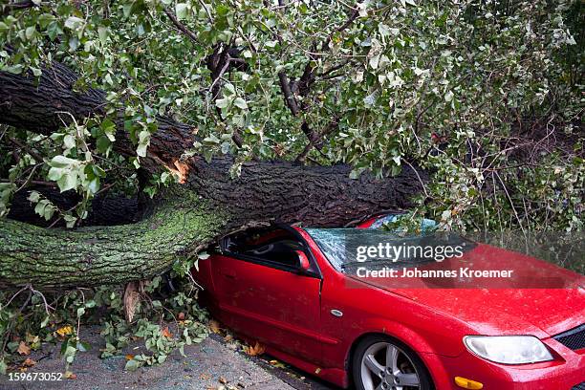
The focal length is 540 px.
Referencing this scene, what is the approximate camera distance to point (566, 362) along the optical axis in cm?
312

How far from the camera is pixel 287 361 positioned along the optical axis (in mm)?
4293

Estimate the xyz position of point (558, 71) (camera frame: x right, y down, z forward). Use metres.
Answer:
(3.20, -1.49, 6.44)

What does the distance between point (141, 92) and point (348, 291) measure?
256 centimetres

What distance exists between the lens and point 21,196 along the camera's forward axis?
17.4 ft

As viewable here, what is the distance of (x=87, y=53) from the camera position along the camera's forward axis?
148 inches

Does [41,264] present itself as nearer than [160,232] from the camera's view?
Yes

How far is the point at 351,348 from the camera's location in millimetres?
3750

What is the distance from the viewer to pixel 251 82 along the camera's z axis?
3.69m

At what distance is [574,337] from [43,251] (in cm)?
340

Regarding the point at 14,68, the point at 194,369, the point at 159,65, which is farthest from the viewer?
the point at 159,65

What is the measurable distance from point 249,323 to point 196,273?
911 millimetres

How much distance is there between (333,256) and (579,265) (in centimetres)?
266

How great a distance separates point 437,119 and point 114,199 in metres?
3.50

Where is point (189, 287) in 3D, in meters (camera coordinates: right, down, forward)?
(-0.92, 0.83, 4.81)

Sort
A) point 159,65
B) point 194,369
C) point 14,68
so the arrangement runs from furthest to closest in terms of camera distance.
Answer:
point 159,65, point 194,369, point 14,68

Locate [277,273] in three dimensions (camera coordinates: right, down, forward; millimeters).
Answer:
(-118, 627, 4258)

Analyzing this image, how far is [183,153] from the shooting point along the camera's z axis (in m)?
4.47

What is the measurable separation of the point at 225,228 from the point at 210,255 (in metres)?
0.39

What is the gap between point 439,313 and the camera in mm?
3303

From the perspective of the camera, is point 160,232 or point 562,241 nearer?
point 160,232

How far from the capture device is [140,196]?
504cm

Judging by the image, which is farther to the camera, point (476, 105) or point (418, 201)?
point (476, 105)
